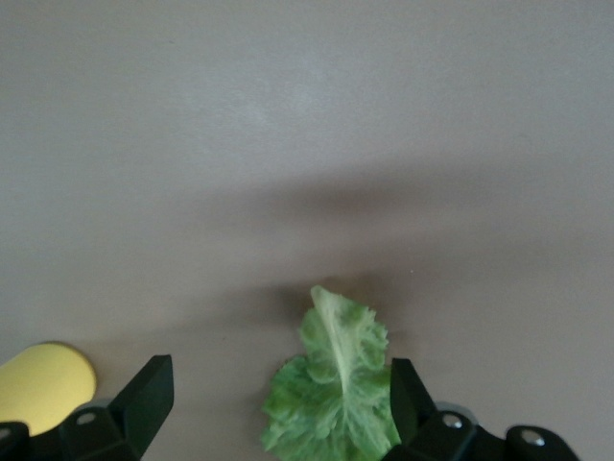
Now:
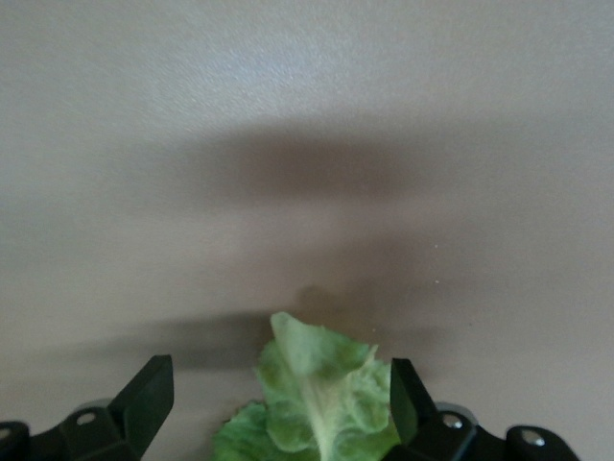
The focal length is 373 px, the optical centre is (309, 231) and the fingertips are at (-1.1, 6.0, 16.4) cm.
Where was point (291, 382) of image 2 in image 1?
[322, 336]
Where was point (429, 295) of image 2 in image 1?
[407, 279]
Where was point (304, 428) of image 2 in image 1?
[331, 368]
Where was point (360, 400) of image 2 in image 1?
[366, 348]
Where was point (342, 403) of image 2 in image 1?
[354, 348]
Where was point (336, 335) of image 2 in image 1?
[349, 301]
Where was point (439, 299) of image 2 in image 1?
[414, 282]
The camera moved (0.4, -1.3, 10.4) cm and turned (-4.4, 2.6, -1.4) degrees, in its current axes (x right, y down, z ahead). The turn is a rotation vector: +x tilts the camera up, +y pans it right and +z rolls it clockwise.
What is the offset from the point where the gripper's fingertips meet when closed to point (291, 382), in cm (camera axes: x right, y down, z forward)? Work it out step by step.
Same point in image 1: (322, 336)
Lens distortion: small
Without the rotation = (322, 336) rotated by (4.4, -2.6, 1.4) degrees = (303, 306)
Parallax in y = 306 - 382 = -76 px
Pixels from centre = 306 - 231 = 75 px
Depth = (focal length * move down - pixels from centre * move ahead) / parallax = (373 * (-1.3) - 75 * 10.4) / (-76) = (-484.9 - 780) / (-76) = -1264.9 / (-76) = 16.6 cm
Right of the camera = (x - centre x) * depth / focal length = (291 - 309) * 16.6 / 373 = -0.8 cm
Down from the camera = (y - centre y) * depth / focal length = (382 - 231) * 16.6 / 373 = 6.7 cm
From the fingertips = (right, down, depth) - fingertips = (-0.8, 6.7, 16.6) - (-1.1, 6.0, 16.4) = (0.3, 0.7, 0.2) cm
Between the fingers? yes
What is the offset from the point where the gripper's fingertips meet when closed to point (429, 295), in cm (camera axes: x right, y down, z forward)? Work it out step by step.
Same point in image 1: (407, 279)
Lens distortion: small
Without the rotation = (407, 279) rotated by (4.4, -2.6, 1.4) degrees = (388, 252)
Parallax in y = 252 - 295 = -43 px
Pixels from centre = 252 - 231 = 21 px
Depth = (focal length * move down - pixels from centre * move ahead) / parallax = (373 * (-1.3) - 21 * 10.4) / (-43) = (-484.9 - 218.4) / (-43) = -703.3 / (-43) = 16.4 cm
Right of the camera = (x - centre x) * depth / focal length = (429 - 309) * 16.4 / 373 = 5.3 cm
Down from the camera = (y - centre y) * depth / focal length = (295 - 231) * 16.4 / 373 = 2.8 cm
From the fingertips = (right, down, depth) - fingertips = (5.3, 2.8, 16.4) - (-1.1, 6.0, 16.4) = (6.4, -3.2, 0.0) cm
Between the fingers? no
